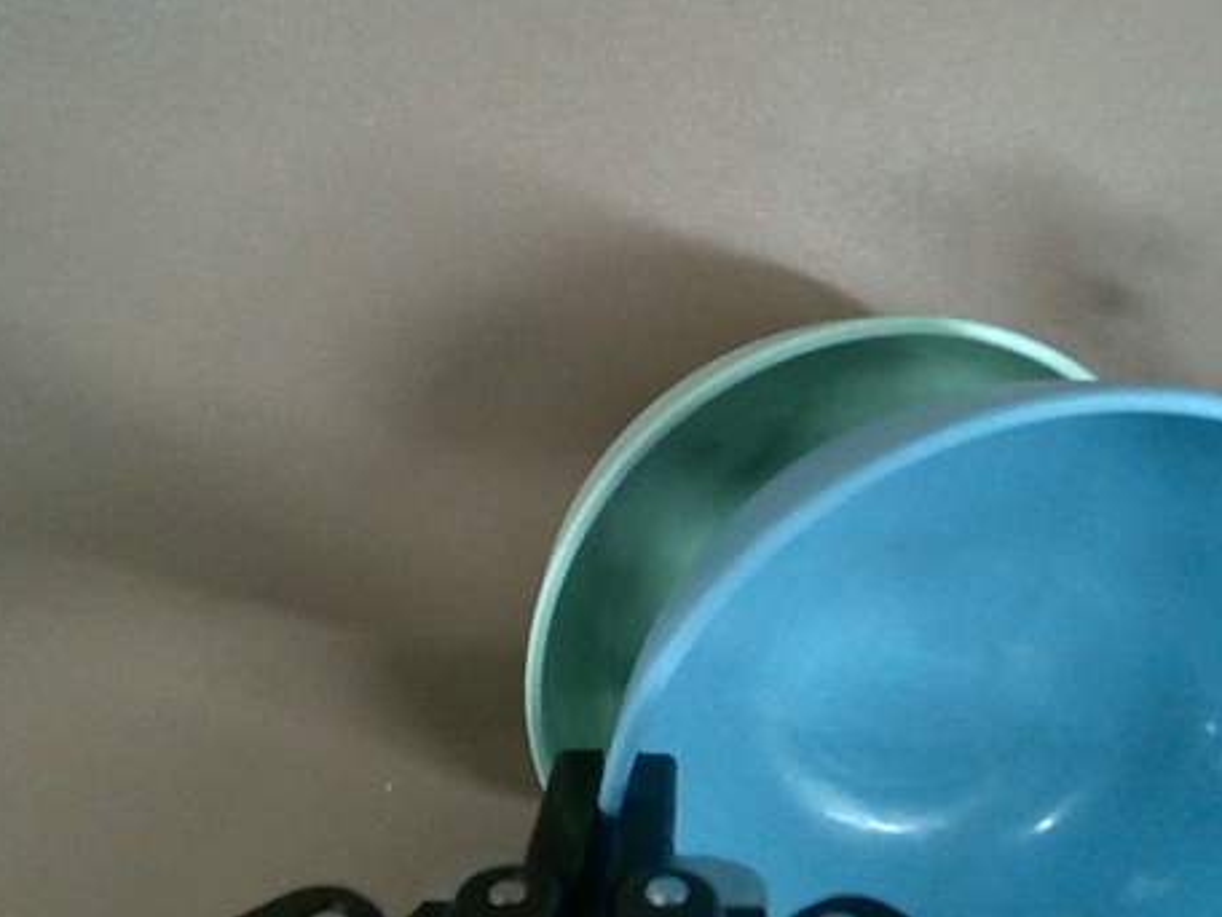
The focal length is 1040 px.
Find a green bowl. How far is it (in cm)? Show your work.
Position in the image: (757, 408)
Opposite edges: (528, 652), (963, 321)
Size in the image = √((963 − 528)² + (652 − 321)²) = 547 px
Real size ≈ 10.2 cm
Depth = focal length × real size / size in the image = 1040 × 10.2 / 547 = 19.4 cm
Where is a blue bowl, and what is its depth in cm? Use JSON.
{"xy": [1108, 677], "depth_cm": 19.2}
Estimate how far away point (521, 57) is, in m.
0.199
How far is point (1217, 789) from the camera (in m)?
0.185
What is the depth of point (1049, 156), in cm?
22.8
